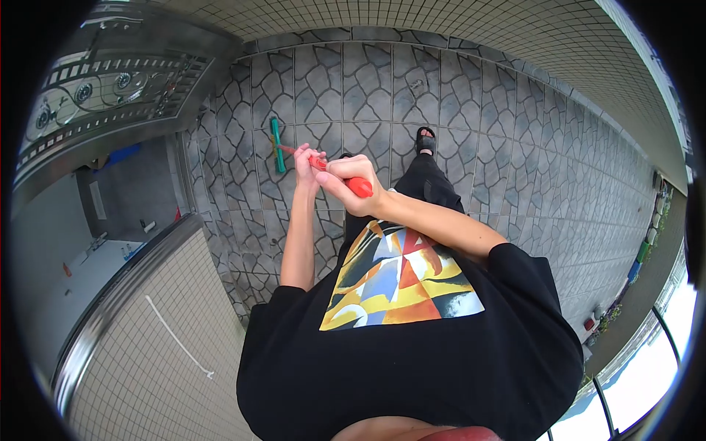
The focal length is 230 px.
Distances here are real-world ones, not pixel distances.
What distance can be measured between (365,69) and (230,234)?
5.106ft

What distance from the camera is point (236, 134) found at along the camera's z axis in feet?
4.110

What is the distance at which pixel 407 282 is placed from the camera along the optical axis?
0.285 metres

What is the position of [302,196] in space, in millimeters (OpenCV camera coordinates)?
(-126, -85, 495)

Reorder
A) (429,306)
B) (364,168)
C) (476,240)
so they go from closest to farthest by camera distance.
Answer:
(429,306), (364,168), (476,240)

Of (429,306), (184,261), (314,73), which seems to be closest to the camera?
(429,306)

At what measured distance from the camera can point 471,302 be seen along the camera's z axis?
0.739ft

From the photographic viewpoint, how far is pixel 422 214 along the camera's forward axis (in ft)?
1.109

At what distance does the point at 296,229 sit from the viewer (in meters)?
0.483

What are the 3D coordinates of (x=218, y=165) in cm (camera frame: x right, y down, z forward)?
(-101.4, -49.6, 135.7)

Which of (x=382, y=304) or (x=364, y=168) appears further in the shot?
(x=364, y=168)

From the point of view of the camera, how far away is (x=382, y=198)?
342 millimetres

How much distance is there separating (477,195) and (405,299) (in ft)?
4.888

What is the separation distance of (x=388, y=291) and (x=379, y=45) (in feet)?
4.559

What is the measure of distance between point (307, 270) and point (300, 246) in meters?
0.053

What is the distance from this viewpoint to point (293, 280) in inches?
17.78

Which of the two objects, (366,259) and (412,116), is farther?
(412,116)

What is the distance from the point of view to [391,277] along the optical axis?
293 millimetres

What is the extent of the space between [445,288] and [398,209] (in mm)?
138

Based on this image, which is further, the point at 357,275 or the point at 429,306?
the point at 357,275

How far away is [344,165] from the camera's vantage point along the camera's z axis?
293mm

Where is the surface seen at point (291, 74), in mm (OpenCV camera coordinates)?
(-410, -975, 1090)

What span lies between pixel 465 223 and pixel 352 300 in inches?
8.61
